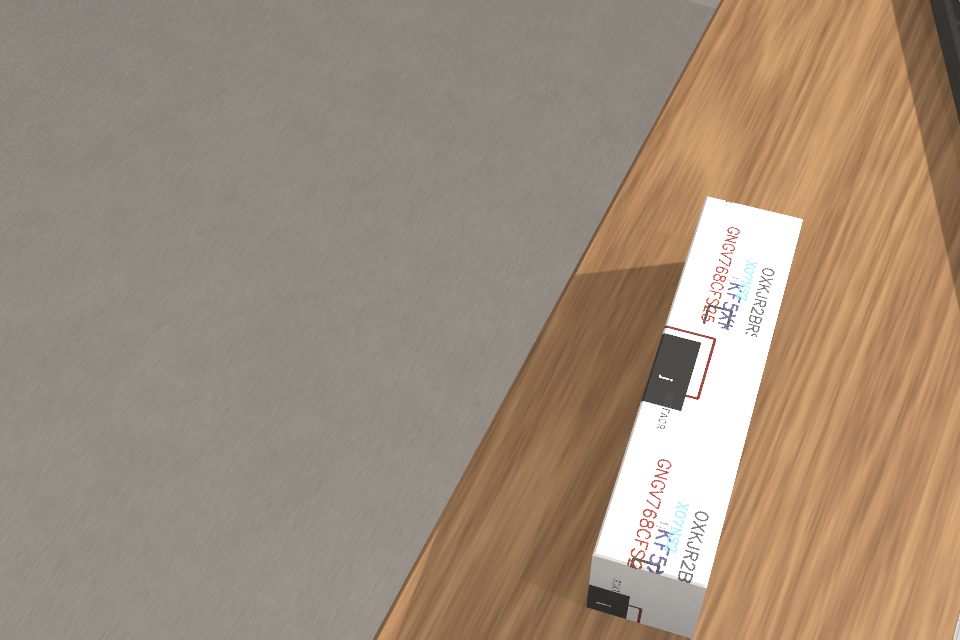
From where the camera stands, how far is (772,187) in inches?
25.97

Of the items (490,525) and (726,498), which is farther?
(490,525)

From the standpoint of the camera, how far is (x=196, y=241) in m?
1.85

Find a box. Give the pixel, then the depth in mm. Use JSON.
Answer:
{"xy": [693, 420], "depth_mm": 535}

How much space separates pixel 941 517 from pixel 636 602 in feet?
0.43

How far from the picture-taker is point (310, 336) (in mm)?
1758

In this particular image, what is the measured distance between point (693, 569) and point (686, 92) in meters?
0.28

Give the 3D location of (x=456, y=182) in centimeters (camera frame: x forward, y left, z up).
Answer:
(190.3, 3.1, 18.1)

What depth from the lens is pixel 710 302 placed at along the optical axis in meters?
0.57

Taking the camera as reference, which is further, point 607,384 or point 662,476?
point 607,384

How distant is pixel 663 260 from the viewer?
63.5 centimetres

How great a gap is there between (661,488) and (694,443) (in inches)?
0.91

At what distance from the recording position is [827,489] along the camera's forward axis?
0.57m

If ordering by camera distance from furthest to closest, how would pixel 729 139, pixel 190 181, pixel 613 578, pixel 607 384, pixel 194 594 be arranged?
1. pixel 190 181
2. pixel 194 594
3. pixel 729 139
4. pixel 607 384
5. pixel 613 578

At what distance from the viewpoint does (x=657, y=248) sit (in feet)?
2.10

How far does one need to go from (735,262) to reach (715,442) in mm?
85

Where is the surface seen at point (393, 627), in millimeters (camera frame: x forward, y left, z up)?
(534, 32, -113)

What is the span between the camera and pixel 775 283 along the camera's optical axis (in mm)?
572
